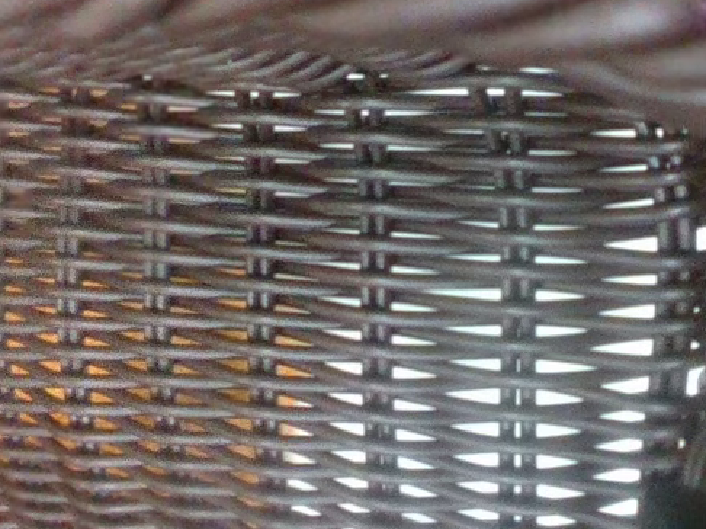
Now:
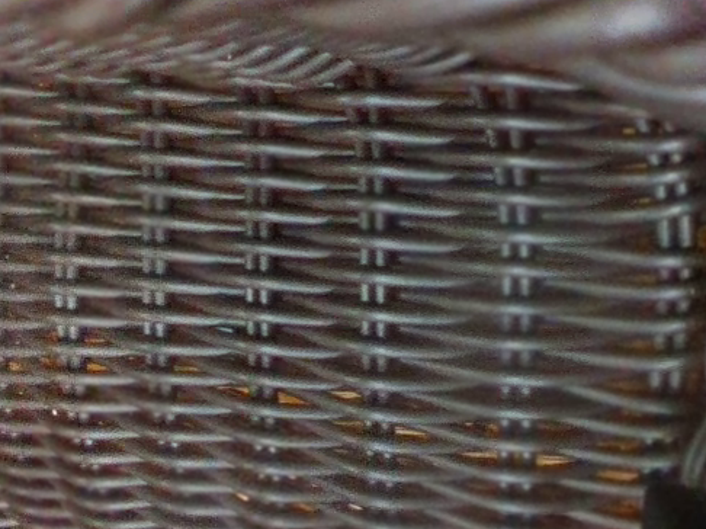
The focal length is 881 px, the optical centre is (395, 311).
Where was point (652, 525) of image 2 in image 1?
on the gripper
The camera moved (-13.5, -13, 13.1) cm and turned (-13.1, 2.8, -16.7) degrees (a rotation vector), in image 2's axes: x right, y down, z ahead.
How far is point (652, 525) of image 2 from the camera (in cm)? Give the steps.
In image 1: it moves with the camera, so can't triangulate
Estimated depth ~ 11.9 cm
